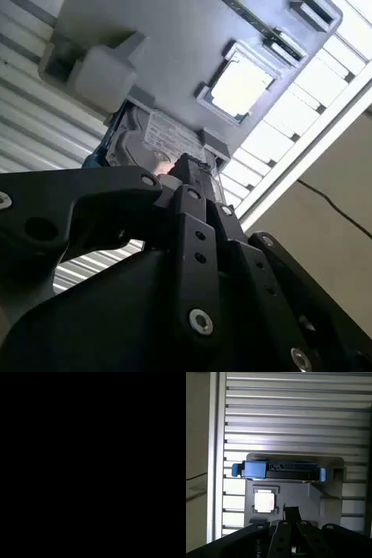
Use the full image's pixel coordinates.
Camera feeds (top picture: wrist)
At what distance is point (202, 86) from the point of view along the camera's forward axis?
1.018ft

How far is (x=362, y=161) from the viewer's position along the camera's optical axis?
1.350 m

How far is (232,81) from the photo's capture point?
0.302 m

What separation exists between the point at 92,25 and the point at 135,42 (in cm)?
6.2

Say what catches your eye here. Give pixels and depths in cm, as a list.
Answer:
- disk (158, 139): 25.9 cm

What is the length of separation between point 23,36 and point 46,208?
1.028 ft

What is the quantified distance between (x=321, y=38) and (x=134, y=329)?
321mm

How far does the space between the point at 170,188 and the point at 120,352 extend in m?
0.076

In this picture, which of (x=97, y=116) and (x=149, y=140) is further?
(x=97, y=116)

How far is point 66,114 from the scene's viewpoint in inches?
13.72

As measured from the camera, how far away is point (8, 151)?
369 millimetres

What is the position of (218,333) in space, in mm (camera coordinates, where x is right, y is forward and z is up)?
(7, 65, -31)

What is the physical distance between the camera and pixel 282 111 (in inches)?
13.26

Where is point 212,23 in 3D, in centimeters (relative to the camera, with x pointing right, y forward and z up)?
(2.4, 28.0, 14.9)

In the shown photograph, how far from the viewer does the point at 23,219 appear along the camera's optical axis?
69 mm

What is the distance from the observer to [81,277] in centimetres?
47.1

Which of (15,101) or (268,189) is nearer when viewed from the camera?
(15,101)

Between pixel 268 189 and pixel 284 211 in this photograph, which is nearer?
pixel 268 189
